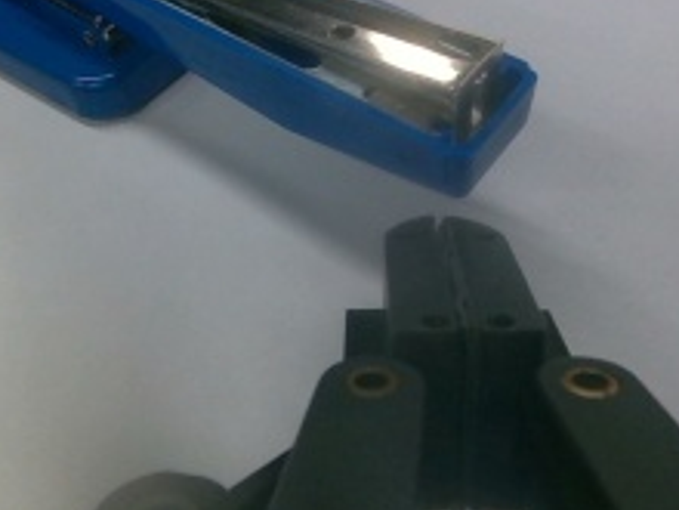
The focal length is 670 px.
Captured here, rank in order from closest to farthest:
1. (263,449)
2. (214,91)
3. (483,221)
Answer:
(263,449)
(483,221)
(214,91)

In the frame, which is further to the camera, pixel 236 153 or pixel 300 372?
pixel 236 153

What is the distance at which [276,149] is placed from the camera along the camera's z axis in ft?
0.48

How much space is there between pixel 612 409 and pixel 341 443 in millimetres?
26

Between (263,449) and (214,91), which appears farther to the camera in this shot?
(214,91)

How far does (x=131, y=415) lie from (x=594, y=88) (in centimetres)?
12.2

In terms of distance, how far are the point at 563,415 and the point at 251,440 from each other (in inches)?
2.56

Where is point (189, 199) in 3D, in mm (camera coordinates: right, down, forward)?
(-31, -12, 142)

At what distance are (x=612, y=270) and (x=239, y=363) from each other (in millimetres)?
73

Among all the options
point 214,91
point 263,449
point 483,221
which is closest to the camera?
point 263,449

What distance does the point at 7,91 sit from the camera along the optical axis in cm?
16.2

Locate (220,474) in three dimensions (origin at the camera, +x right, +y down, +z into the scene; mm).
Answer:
(-19, 36, 113)

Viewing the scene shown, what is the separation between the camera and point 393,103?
0.11 m

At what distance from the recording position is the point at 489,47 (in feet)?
0.34

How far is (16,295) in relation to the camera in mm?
133

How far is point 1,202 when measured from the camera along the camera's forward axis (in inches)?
5.70

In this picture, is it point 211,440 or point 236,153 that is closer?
point 211,440

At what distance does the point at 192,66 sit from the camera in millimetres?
134

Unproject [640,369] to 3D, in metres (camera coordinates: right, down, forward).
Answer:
(0.053, 0.020, 0.117)

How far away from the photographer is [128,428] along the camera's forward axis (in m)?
0.12

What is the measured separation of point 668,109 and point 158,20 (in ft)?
0.37

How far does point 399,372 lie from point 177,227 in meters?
0.08

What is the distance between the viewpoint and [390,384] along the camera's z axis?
0.07 meters
